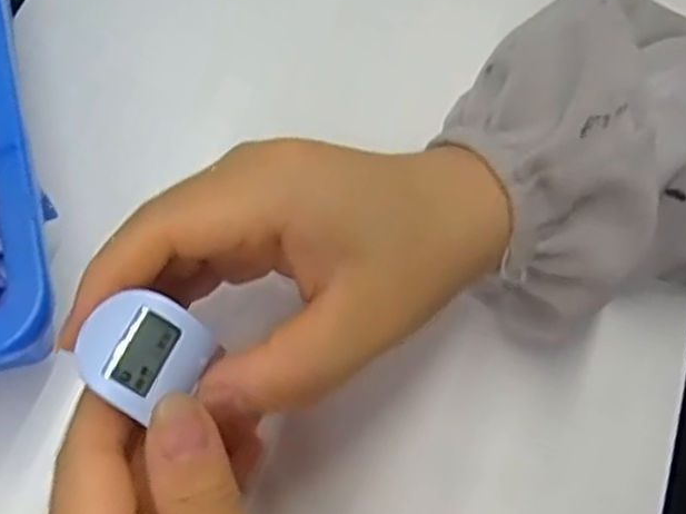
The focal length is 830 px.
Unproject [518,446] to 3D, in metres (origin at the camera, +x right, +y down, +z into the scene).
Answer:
(0.061, 0.066, 0.297)

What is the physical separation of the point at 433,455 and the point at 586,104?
0.129 metres

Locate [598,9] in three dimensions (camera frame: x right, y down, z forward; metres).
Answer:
(0.087, -0.085, 0.291)

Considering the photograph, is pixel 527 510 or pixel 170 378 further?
pixel 527 510

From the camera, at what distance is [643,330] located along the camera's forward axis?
0.316 meters

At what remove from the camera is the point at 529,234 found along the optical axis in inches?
10.31

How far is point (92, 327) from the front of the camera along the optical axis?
214 mm

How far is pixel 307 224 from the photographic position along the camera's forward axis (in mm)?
226

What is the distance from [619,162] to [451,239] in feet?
0.182

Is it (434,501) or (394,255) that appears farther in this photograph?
(434,501)

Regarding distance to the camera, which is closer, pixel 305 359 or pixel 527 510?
pixel 305 359

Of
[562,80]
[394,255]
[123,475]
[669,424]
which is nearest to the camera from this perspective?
[123,475]

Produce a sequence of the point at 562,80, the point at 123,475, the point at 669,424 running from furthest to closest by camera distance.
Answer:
1. the point at 669,424
2. the point at 562,80
3. the point at 123,475

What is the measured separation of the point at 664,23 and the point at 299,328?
0.224 metres

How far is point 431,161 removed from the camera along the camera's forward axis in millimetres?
260

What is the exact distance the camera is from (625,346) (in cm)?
31.2

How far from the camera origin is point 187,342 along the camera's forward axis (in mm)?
218

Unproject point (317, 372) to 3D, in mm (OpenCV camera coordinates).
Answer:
(-7, 31, 223)

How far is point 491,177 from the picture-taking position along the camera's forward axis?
0.262 metres

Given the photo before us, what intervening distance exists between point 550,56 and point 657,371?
119mm

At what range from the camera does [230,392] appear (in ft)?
0.726

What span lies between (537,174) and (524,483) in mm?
109

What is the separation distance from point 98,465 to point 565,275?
155mm
